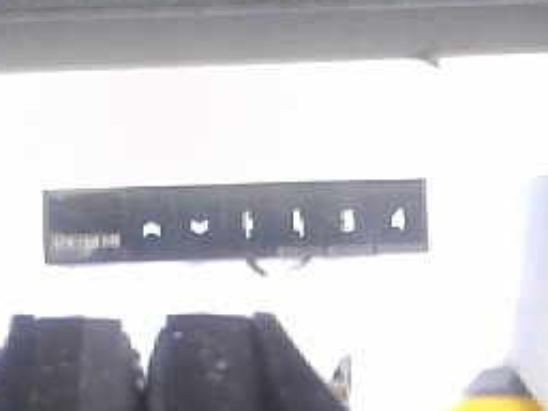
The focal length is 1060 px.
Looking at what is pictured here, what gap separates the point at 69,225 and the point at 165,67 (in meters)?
0.06

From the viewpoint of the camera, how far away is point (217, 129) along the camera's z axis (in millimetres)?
351

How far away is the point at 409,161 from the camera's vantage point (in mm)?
355

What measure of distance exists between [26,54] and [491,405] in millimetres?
1179

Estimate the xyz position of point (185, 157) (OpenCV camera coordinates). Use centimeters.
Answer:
(-2.9, -1.6, 34.7)

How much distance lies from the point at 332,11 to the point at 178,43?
5.3 cm

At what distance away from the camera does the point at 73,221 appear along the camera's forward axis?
35.0 cm

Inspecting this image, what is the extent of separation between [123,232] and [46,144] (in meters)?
0.04

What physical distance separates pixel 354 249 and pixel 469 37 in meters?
0.08

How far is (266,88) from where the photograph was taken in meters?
0.36

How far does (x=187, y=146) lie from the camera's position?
347mm

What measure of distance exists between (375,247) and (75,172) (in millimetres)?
103

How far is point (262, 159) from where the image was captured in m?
0.35

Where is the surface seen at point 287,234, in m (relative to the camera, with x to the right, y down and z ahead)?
(0.004, 0.010, 0.358)

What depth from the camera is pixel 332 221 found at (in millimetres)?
360

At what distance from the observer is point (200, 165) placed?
13.71 inches

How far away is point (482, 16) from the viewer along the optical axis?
36.1 centimetres

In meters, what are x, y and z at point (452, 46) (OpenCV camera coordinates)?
(0.060, -0.054, 0.367)
